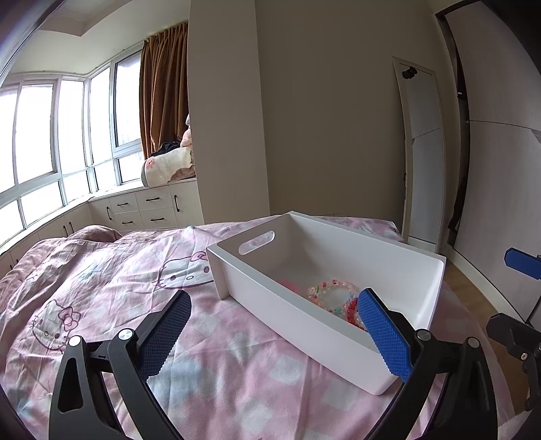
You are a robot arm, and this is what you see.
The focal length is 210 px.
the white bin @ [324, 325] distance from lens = 154 millimeters
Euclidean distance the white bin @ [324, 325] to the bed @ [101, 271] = 538 millimeters
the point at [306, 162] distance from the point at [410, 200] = 672 millimeters
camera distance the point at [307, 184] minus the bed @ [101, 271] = 735 millimeters
